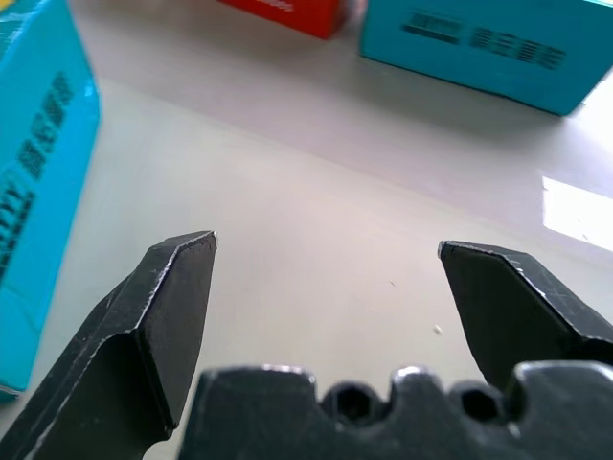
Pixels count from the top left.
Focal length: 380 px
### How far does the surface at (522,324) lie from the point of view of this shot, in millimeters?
Around 69 mm.

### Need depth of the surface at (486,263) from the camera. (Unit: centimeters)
Around 8.1 cm.

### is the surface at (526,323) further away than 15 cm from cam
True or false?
False.

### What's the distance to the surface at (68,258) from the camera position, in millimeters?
Around 178 mm.

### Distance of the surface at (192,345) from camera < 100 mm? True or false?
True.

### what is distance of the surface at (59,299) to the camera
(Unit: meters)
Around 0.166 m.

